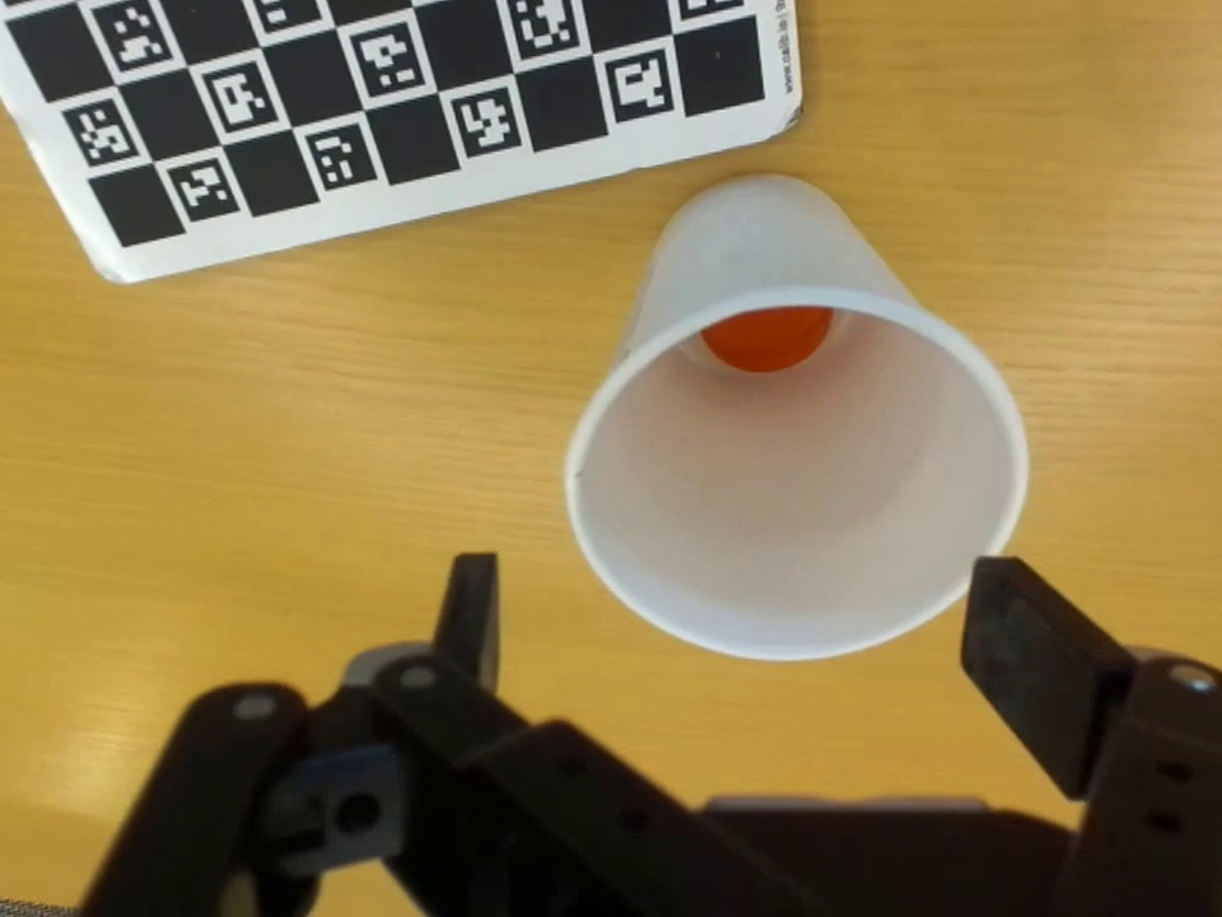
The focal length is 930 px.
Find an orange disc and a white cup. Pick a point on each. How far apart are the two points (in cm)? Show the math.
Orange disc: pixel (768, 340), depth: about 27.6 cm
White cup: pixel (798, 489), depth: about 23.5 cm
Offset in the image plane: about 4.3 cm
Depth offset = 27.6 - 23.5 = 4.1 cm
Total distance = sqrt(offset in the image plane^2 + depth offset^2) = sqrt(4.3^2 + 4.1^2) = 5.9 cm
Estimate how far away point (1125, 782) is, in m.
0.09
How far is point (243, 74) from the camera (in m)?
0.23
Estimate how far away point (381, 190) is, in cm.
25.1
